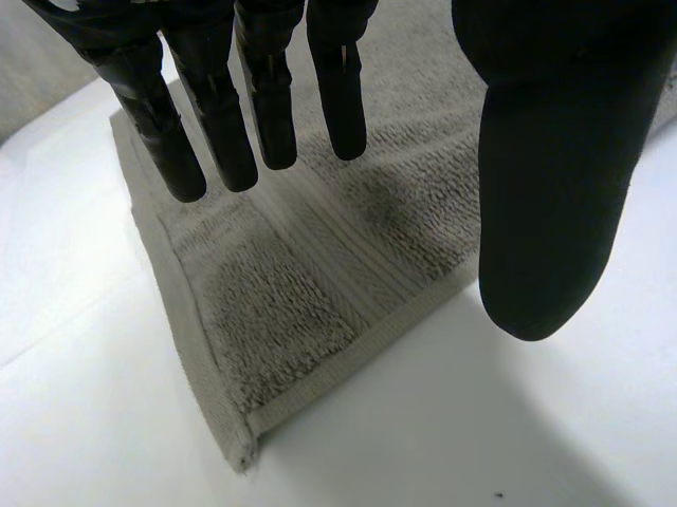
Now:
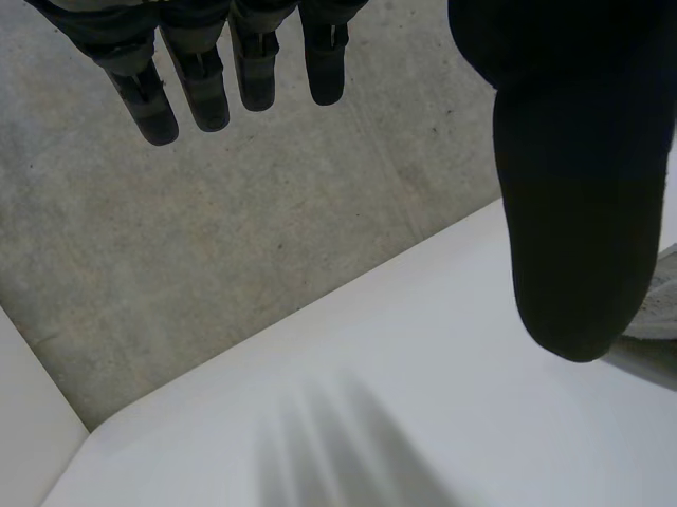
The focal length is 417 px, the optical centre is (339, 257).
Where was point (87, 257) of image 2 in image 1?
out of view
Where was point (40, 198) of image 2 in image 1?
out of view
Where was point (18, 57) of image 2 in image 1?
out of view
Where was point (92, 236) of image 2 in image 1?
out of view
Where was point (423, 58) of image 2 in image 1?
out of view
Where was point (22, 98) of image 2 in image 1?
out of view
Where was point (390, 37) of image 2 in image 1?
out of view
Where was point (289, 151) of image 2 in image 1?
out of view
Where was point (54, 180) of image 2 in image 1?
out of view
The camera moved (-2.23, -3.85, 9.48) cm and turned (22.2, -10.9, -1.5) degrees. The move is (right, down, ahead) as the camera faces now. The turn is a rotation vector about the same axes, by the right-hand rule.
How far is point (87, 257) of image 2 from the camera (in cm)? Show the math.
Same point in image 1: out of view, so can't triangulate
Estimated depth ≈ 60.1 cm
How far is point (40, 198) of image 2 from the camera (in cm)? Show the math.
Same point in image 1: out of view, so can't triangulate
Estimated depth ≈ 56.7 cm
